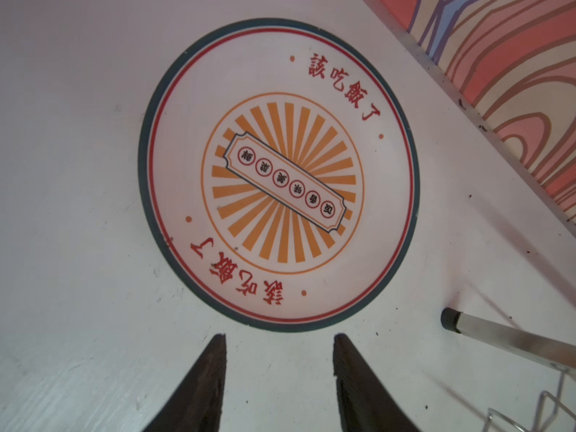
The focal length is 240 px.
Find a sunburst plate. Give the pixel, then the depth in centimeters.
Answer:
(278, 175), 15.8 centimeters

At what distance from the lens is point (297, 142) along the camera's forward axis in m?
0.164

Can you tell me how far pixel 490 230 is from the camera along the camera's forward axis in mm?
224

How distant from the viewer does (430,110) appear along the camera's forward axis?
0.213 meters

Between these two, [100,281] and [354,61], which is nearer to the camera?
[100,281]

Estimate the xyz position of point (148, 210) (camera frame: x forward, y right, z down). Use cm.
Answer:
(12.1, -7.2, -0.3)

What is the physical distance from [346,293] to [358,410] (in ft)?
0.310

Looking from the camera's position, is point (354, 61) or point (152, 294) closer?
point (152, 294)

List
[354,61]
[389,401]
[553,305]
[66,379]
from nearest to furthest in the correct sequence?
[389,401]
[66,379]
[354,61]
[553,305]

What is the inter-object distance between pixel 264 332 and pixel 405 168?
0.146m

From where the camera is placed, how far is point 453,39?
22.0 cm

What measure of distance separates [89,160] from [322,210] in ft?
0.464

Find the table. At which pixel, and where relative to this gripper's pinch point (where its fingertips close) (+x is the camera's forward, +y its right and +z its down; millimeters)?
(26, 187), offset (26, -132, -63)

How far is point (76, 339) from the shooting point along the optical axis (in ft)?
0.404

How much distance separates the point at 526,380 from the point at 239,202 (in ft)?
0.958

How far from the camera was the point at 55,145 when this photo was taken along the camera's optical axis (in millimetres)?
126

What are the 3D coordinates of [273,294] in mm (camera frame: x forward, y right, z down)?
(148, -9, 45)

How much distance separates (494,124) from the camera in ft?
0.845

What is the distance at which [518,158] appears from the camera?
10.71 inches
